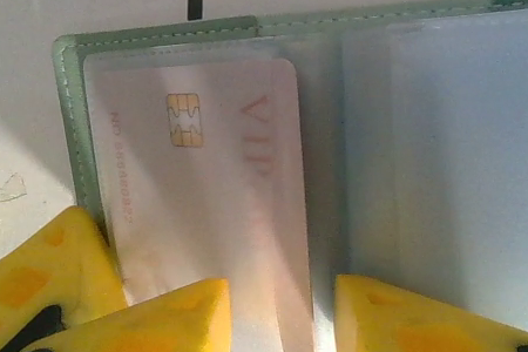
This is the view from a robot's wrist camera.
Are the fingertips left or right of the pale credit card at <207, 184> from this viewpoint?
right
Left or right: which way does the green card holder at <72, 124> travel to reach the pale credit card at <207, 184> in this shot?
right
Tell me whether the green card holder at <72, 124> needs to go down or up in the image to reach the pale credit card at <207, 184>.
down
